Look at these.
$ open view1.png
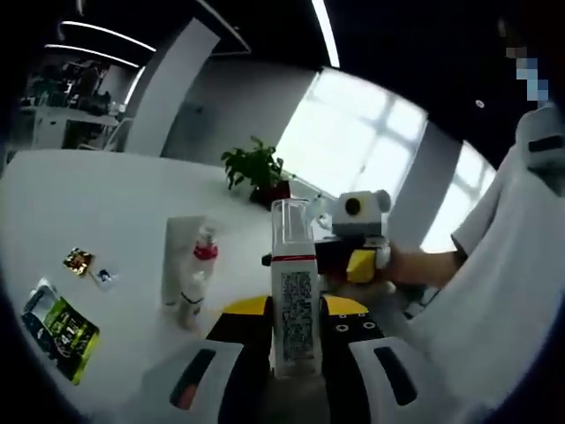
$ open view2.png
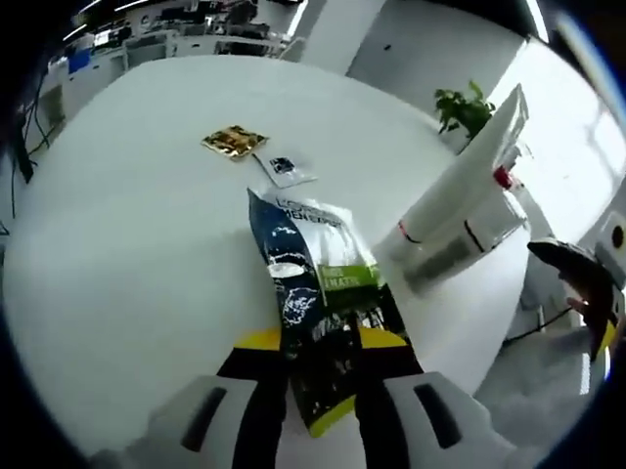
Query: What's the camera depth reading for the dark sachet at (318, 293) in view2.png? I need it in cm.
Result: From the lens, the dark sachet at (318, 293) in view2.png is about 11.2 cm away.
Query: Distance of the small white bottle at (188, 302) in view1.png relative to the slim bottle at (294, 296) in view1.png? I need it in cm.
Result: The Euclidean distance from the slim bottle at (294, 296) in view1.png to the small white bottle at (188, 302) in view1.png measures 19.3 cm.
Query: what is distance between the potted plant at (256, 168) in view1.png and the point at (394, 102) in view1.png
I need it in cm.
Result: In the real scene, the potted plant at (256, 168) in view1.png and the point at (394, 102) in view1.png are separated by 229.2 cm, point to point.
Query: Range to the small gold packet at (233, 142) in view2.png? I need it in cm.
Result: Seen from the camera, the small gold packet at (233, 142) in view2.png lies at a depth of 21.6 cm.
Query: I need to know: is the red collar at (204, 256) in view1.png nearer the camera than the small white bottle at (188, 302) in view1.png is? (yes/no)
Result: No.
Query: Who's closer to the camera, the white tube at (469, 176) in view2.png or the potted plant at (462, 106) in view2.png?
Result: Looking at the white tube at (469, 176) in view2.png and the potted plant at (462, 106) in view2.png, what sits nearer the lens is the white tube.
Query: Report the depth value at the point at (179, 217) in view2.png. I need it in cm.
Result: From where the picture was taken, the point at (179, 217) in view2.png is about 14.0 cm away.
